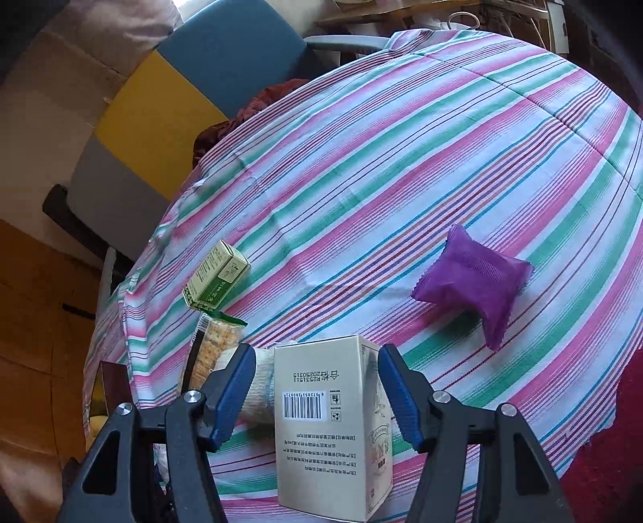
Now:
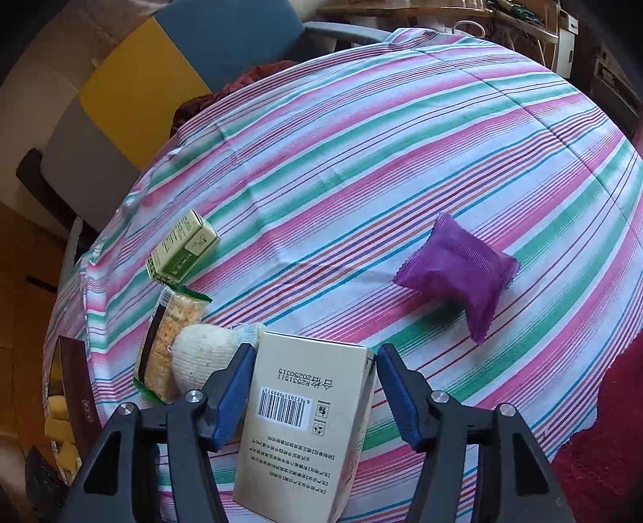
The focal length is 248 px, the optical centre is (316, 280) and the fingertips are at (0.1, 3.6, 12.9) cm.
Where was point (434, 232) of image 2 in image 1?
[447, 245]
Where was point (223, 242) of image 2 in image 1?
[254, 269]
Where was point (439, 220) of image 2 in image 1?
[452, 232]
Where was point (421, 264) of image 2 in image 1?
[436, 279]
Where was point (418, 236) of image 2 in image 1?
[433, 249]
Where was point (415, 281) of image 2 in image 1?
[431, 295]
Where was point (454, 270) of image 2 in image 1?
[466, 283]
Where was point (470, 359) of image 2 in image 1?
[488, 367]
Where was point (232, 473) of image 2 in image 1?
[274, 480]
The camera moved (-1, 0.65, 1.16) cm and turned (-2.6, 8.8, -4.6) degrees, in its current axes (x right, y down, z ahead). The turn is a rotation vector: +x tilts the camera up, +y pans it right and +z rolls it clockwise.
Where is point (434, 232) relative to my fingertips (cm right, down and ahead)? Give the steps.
In image 1: (447, 245)
Lens distortion: too large to triangulate
Estimated depth ≈ 13.8 cm
Right of the camera ≈ 7.3 cm
Down from the camera ≈ -3.0 cm
From the fingertips = (right, down, depth) − fingertips = (7.3, -3.0, 13.8) − (0.1, 3.6, 12.9) = (7.2, -6.6, 0.9) cm
If I closed now, would that point be between the fingertips? no
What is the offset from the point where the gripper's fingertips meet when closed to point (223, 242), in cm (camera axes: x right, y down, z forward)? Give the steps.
In image 1: (254, 269)
Lens distortion: too large to triangulate
Estimated depth ≈ 21.3 cm
Right of the camera ≈ -8.5 cm
Down from the camera ≈ -3.5 cm
From the fingertips = (right, down, depth) − fingertips = (-8.5, -3.5, 21.3) − (0.1, 3.6, 12.9) = (-8.6, -7.1, 8.4) cm
If I closed now, would that point be between the fingertips? no
